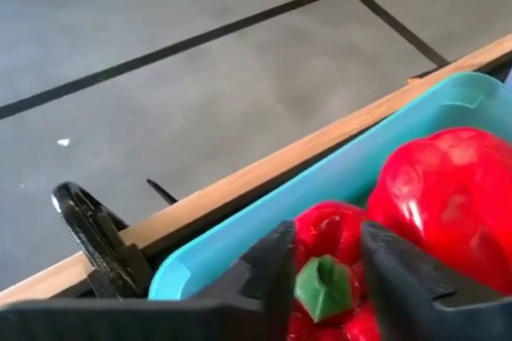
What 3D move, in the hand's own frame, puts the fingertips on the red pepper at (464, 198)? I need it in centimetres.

Right: 5.2 cm, up: 0.7 cm, forward: 1.7 cm.

